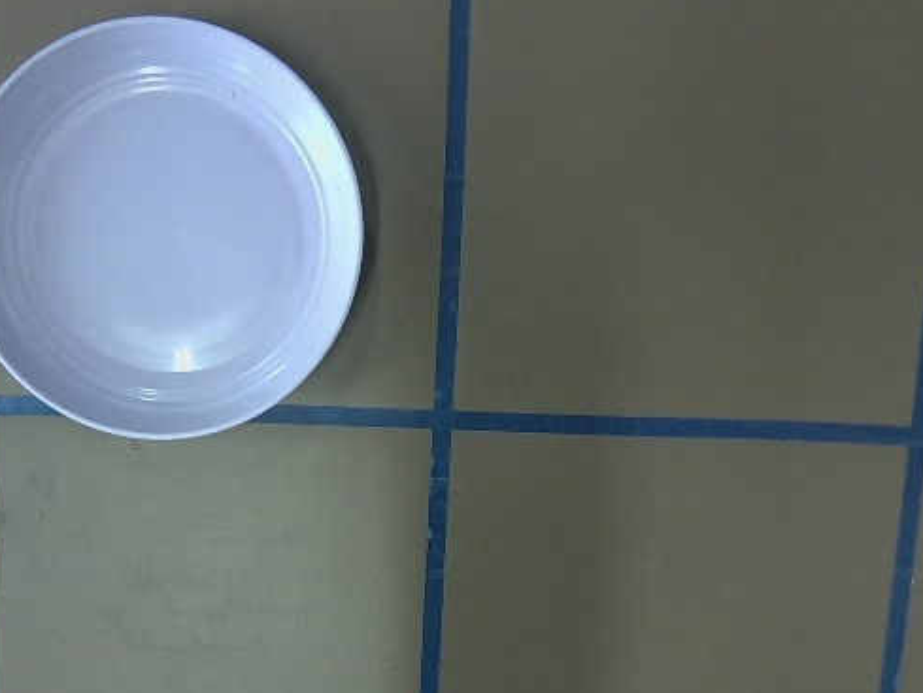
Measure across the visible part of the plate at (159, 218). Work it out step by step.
Actual size ≈ 19.7 cm
Edge pixels: (156, 17), (156, 437)
Size in pixels = 437 - 17 = 420 px
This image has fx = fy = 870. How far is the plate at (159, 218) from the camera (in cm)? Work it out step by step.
Distance = focal length × actual size / size in pixels = 870 × 19.7 / 420 = 40.8 cm
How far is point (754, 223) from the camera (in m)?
0.428
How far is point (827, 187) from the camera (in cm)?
42.5
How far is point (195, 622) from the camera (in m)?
0.464
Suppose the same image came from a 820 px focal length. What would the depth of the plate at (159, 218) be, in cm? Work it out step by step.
Distance = focal length × actual size / size in pixels = 820 × 19.7 / 420 = 38.5 cm
